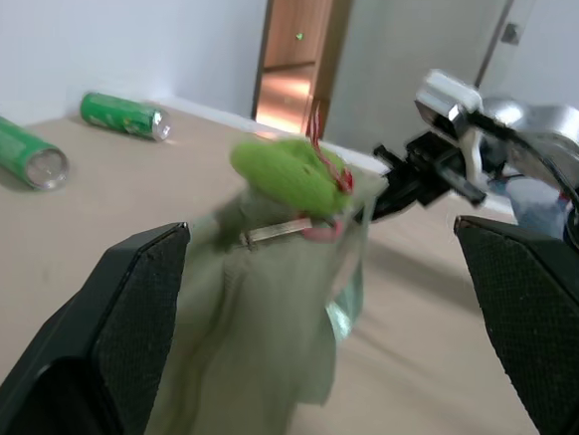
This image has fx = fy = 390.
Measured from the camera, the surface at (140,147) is 0.605 metres away.
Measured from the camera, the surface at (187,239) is 0.103 metres away.
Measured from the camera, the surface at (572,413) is 0.063 metres away.
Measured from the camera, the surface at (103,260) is 0.075 metres away.
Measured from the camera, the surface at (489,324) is 0.088 metres away.
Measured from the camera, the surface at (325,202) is 0.186 metres away.
